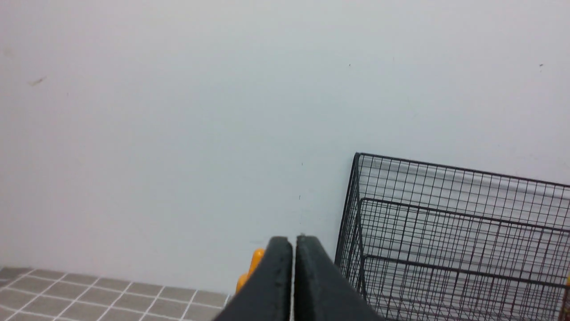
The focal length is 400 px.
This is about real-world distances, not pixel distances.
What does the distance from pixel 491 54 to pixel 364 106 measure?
0.591 feet

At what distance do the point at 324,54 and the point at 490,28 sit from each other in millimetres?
221

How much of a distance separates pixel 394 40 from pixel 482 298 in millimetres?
404

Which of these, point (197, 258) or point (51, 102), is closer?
point (51, 102)

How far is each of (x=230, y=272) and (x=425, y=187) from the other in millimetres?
315

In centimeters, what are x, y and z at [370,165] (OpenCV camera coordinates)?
(11.9, -0.1, 56.9)

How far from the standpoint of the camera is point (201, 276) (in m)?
0.607

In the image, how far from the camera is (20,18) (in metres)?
0.508

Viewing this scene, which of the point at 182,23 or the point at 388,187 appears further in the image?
the point at 388,187

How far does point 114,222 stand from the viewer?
584mm

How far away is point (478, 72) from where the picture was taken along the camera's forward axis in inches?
21.46

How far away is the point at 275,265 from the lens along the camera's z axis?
0.311 ft

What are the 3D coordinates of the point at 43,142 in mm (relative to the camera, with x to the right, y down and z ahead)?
(-332, -32, 552)

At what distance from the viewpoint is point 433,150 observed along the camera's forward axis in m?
0.569

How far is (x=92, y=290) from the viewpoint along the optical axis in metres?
0.560

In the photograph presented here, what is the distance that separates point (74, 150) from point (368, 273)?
1.491 ft

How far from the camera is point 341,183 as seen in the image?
57.8 centimetres

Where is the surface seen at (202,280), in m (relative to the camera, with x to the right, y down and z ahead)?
(-0.126, 0.173, 0.608)

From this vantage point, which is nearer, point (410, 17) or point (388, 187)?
point (410, 17)

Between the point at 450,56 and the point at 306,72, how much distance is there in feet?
0.635

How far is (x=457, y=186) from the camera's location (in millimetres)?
583
